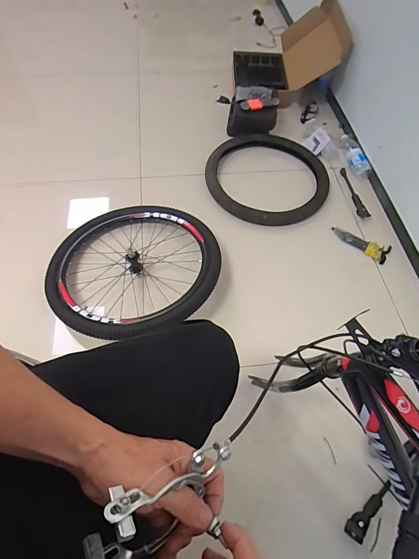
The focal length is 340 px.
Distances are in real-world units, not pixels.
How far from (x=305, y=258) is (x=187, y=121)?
3.687 feet

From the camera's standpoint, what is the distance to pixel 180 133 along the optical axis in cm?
188.4

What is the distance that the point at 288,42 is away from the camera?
1501mm

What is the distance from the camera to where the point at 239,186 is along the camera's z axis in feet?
4.224

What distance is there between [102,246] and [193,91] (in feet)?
3.234

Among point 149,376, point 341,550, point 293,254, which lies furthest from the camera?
point 293,254

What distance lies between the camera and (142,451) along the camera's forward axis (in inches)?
12.18

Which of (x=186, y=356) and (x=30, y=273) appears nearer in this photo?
(x=186, y=356)

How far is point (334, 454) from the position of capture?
854 mm

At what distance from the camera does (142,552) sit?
0.308 meters

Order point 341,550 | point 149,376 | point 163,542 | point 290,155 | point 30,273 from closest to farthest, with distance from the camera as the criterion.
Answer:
point 163,542
point 149,376
point 341,550
point 290,155
point 30,273

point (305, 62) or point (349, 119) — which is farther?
point (305, 62)

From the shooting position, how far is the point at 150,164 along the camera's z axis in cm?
200.2

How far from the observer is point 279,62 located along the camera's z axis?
1.571m

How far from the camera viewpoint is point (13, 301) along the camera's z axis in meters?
1.540

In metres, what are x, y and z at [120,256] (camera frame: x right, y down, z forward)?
(-0.278, -0.073, 1.062)

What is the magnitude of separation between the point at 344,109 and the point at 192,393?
1400 millimetres

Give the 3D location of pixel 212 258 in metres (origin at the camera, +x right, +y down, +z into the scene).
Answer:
(0.010, -0.063, 1.025)

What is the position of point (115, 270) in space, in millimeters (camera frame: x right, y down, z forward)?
(-295, -29, 1068)

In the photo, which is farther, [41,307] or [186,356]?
[41,307]

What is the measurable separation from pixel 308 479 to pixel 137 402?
0.633 m

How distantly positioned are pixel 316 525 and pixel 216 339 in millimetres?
639

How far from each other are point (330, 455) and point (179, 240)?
0.748 m
